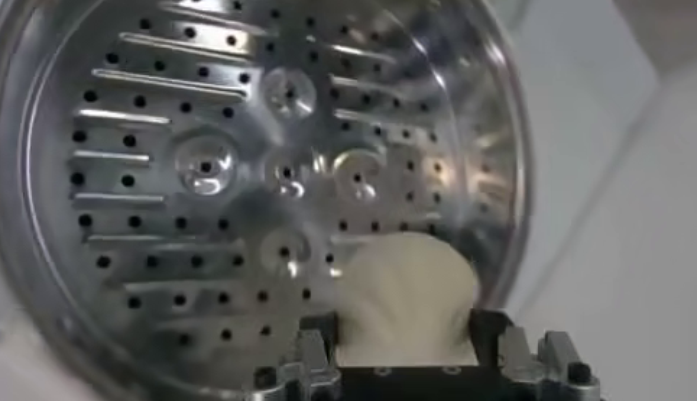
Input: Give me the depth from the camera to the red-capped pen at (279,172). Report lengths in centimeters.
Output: I can't tell, because I don't see any red-capped pen.
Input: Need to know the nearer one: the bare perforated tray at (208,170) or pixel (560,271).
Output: The bare perforated tray at (208,170).
